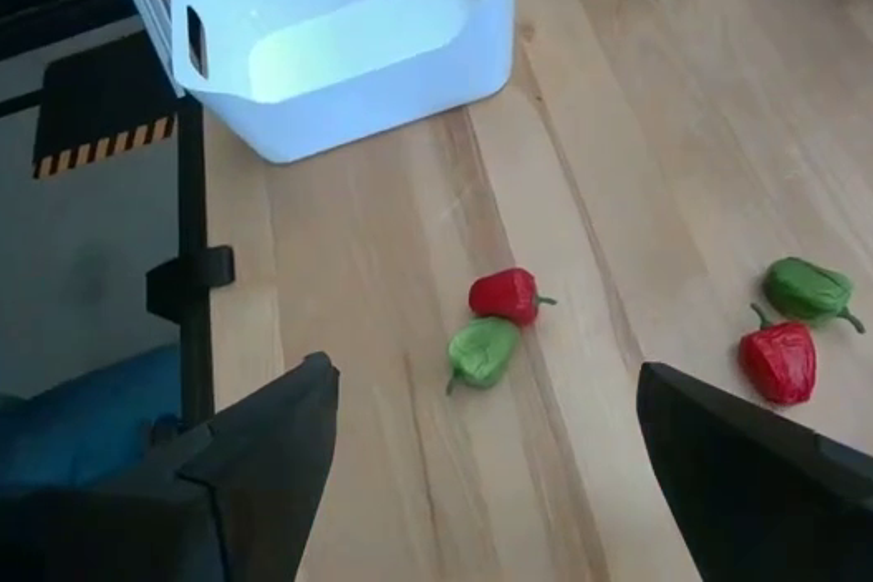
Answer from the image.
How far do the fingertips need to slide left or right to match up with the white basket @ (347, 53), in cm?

8.2 cm to the left.

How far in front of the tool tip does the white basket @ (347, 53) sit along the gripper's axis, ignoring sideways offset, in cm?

Around 32.0 cm forward.

